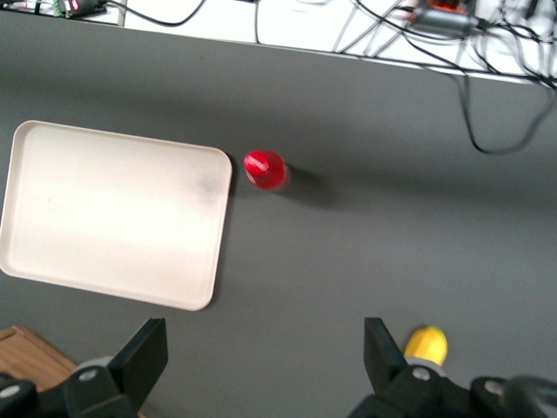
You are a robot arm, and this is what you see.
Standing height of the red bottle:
18.1cm
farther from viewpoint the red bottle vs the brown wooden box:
The brown wooden box
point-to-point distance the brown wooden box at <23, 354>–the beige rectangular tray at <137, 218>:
27.9cm
